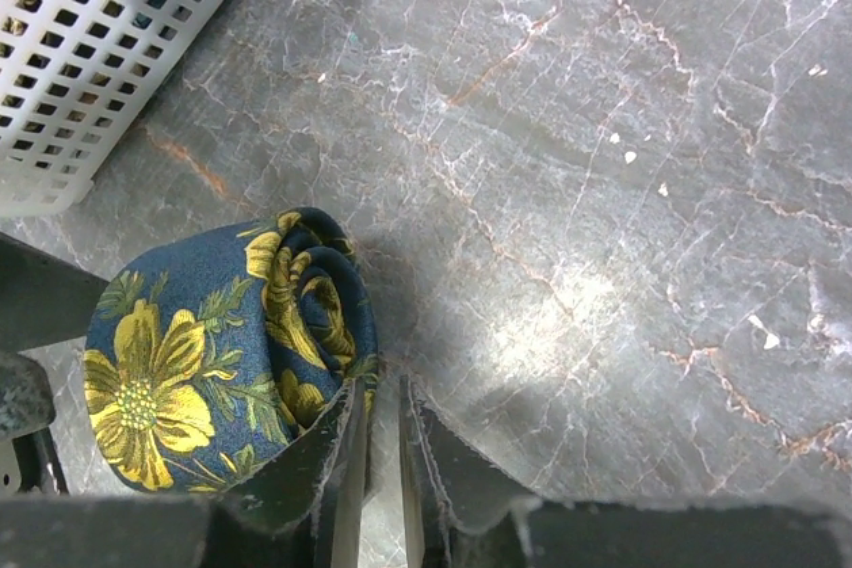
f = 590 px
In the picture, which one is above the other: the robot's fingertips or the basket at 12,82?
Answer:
the basket at 12,82
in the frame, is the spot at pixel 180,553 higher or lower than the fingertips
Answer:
lower
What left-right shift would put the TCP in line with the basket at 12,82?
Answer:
left by 5.3 inches
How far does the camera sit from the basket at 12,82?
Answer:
about 8.4 inches
